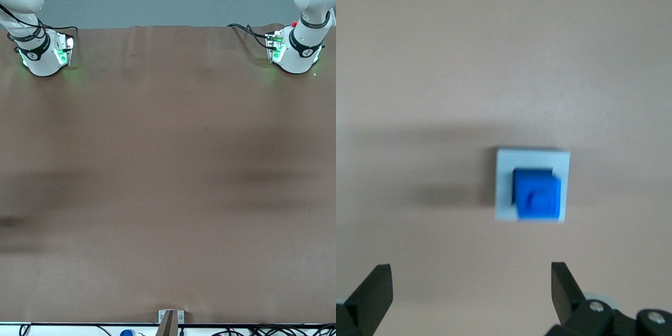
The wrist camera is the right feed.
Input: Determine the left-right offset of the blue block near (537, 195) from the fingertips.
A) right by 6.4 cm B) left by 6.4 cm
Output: A
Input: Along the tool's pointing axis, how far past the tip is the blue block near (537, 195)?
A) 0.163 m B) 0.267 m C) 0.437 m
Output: A
